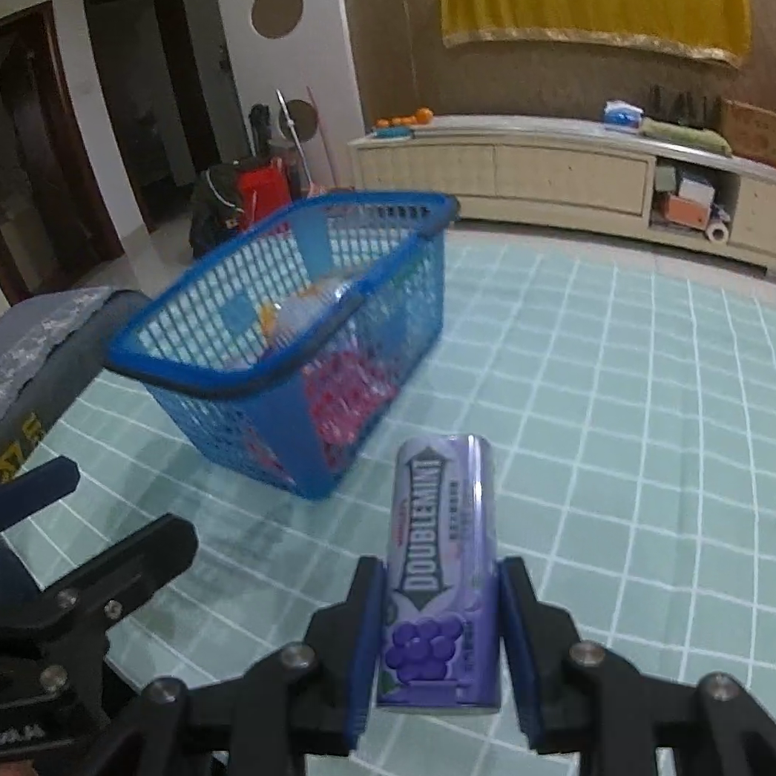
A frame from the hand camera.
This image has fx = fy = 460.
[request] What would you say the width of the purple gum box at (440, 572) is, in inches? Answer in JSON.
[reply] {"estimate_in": 1.1}
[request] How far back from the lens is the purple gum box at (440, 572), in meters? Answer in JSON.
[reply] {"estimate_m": 0.107}
